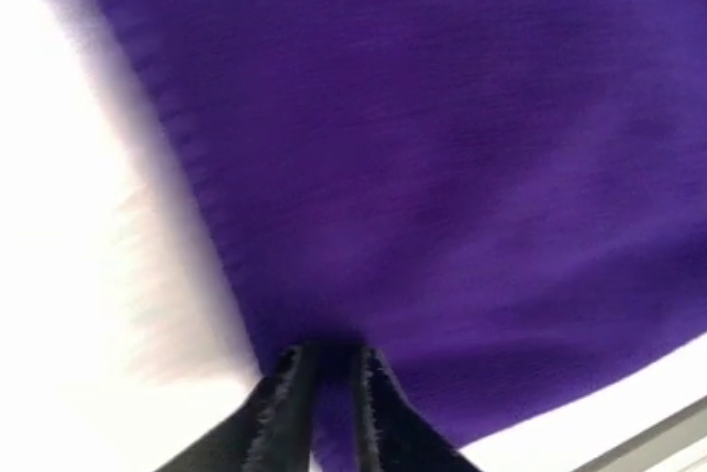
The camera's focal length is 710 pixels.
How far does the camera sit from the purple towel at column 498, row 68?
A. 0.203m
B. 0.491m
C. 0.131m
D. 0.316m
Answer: C
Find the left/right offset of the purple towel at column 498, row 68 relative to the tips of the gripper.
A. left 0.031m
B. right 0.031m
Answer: B
